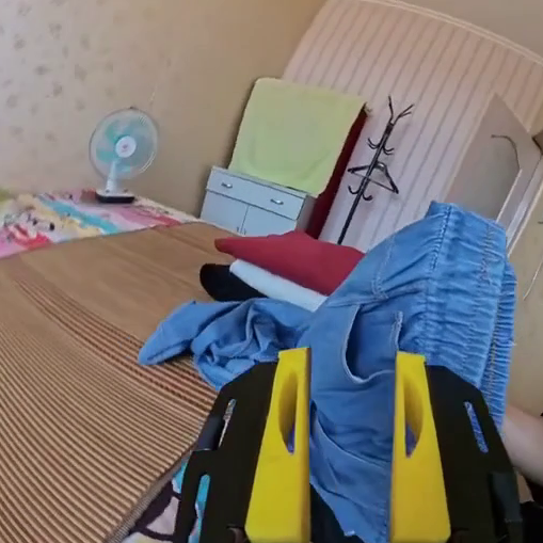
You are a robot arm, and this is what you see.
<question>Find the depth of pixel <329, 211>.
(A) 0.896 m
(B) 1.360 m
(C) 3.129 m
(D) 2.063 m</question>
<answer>(C)</answer>
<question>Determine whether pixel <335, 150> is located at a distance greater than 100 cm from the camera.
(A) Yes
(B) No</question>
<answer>(A)</answer>
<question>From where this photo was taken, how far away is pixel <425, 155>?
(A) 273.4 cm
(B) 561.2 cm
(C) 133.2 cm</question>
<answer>(A)</answer>
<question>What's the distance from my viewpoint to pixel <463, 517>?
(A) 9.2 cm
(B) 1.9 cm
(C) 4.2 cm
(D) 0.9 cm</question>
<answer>(C)</answer>
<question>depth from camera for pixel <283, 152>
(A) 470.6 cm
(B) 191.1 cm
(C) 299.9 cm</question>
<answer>(C)</answer>
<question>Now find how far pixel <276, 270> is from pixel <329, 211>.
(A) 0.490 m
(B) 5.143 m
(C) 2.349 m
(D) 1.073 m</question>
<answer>(C)</answer>
